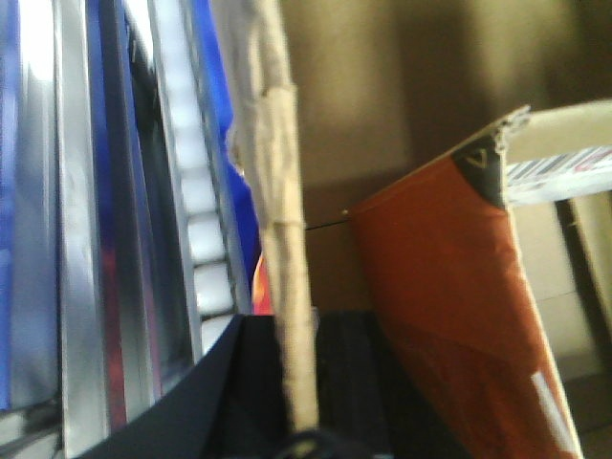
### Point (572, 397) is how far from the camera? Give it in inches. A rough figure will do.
about 10 inches

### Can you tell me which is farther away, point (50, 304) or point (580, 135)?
point (50, 304)

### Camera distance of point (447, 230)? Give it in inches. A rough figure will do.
about 5 inches

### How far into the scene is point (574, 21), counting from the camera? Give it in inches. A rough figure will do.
about 12 inches

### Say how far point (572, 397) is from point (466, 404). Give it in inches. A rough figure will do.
about 6 inches

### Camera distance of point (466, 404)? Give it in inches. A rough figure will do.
about 6 inches

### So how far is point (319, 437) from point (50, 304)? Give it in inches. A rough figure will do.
about 12 inches

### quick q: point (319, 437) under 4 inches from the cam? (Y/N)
Y

